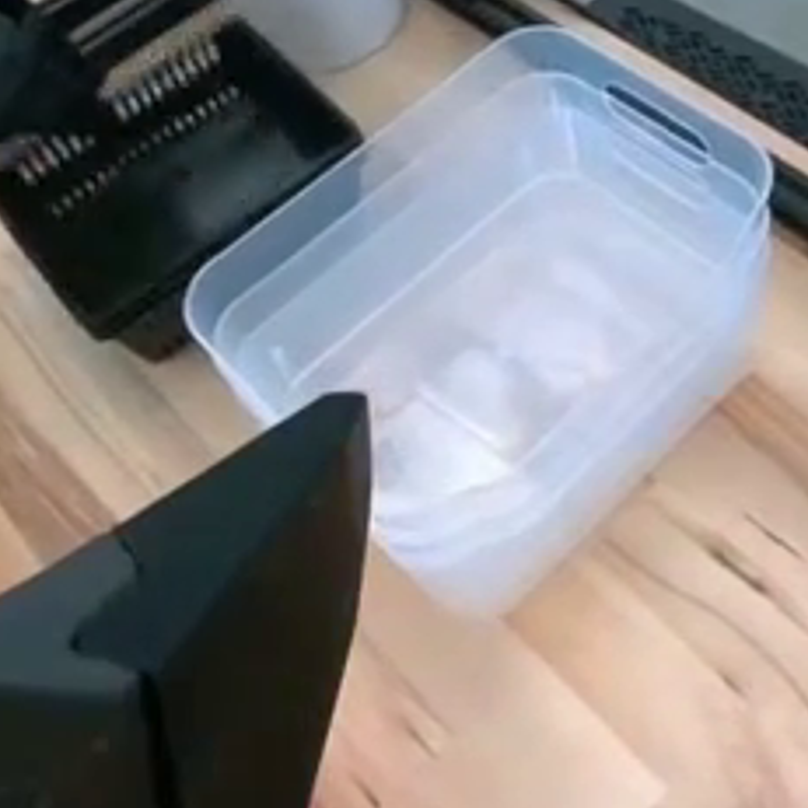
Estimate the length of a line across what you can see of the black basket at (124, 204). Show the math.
Real size ≈ 17.4 cm
Edges: (53, 289), (283, 59)
Size in the image = √((283 - 53)² + (289 - 59)²) = 325 px
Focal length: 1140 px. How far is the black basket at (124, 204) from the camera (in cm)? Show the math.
Distance from the camera = focal length · real size / size in the image = 1140 · 17.4 / 325 = 61.0 cm
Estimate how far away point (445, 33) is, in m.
0.696
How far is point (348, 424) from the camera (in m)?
0.098
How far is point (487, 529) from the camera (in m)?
0.419
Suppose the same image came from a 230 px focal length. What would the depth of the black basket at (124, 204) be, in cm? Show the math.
Distance from the camera = focal length · real size / size in the image = 230 · 17.4 / 325 = 12.3 cm
